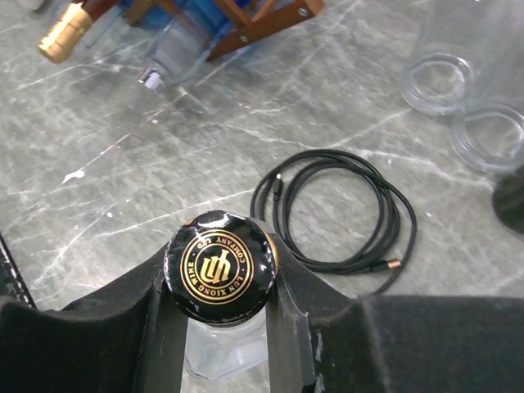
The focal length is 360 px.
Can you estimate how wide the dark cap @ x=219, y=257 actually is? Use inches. 1.2 inches
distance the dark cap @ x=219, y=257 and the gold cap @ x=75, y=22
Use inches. 15.5 inches
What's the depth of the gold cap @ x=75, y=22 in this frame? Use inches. 15.1 inches
